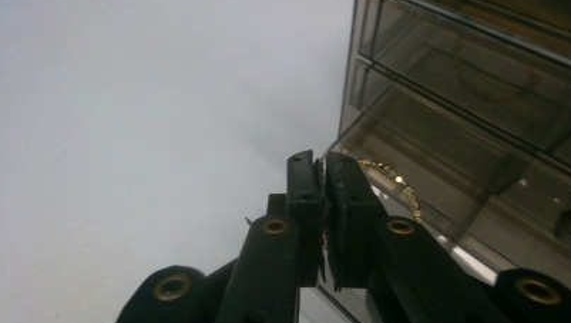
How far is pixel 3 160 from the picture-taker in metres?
0.213

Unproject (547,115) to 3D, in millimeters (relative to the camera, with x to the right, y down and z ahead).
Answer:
(82, -14, 95)

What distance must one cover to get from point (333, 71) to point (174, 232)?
0.155 meters

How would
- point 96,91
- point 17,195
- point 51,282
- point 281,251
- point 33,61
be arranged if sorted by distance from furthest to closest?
point 33,61, point 96,91, point 17,195, point 51,282, point 281,251

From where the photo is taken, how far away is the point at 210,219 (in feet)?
0.588

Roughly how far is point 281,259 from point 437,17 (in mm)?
92

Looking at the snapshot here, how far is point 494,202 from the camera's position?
0.166 m

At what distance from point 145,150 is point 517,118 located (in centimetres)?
20.1

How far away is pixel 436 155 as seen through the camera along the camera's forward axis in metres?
0.142

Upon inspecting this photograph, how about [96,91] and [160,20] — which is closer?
[96,91]

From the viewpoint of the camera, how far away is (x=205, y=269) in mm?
165

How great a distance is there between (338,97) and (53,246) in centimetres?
19.9

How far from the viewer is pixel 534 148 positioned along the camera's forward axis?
10.4 centimetres

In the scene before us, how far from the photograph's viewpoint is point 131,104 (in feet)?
0.754

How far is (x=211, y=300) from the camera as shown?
6.1 centimetres

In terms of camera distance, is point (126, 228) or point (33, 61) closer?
point (126, 228)

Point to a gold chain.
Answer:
(396, 179)

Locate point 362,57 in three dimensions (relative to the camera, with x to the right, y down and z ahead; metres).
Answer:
(0.033, -0.045, 0.133)
